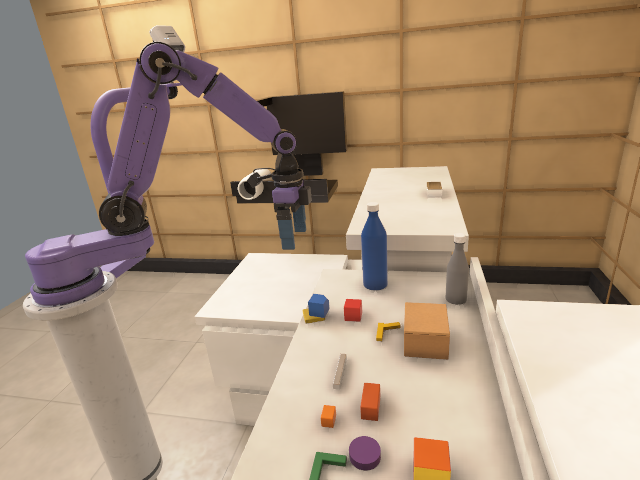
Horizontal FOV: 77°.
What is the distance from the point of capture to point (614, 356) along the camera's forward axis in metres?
0.683

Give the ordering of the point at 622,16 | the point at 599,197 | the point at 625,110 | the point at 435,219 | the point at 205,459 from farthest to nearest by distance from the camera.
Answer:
the point at 599,197, the point at 625,110, the point at 622,16, the point at 205,459, the point at 435,219

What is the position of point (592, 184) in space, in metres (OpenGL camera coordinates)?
(1.545, 0.315, -2.270)

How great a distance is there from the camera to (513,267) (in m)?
2.529

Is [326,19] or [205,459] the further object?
[326,19]

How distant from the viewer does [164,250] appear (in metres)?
3.094

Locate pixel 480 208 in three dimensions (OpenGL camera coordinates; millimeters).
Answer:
(984, 193, -2457)

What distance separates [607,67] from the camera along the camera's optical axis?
2.037 m

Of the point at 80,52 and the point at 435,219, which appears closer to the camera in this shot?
the point at 435,219

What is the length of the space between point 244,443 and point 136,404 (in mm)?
821

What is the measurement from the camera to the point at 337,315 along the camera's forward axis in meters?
1.003

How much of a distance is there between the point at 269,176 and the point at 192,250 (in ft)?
7.604

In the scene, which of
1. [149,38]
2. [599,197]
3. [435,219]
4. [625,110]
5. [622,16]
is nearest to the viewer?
[435,219]

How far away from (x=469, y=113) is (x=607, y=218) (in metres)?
1.017

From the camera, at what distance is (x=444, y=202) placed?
1.357 metres

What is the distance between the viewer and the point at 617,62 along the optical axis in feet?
6.628

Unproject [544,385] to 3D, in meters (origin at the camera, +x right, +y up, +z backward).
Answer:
(0.357, -0.231, -0.636)

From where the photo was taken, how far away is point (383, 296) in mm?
1067

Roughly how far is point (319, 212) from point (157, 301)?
124.5 centimetres

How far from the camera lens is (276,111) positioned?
2371 mm

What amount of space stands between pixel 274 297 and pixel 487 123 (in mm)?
1564

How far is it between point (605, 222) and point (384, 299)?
1989 mm
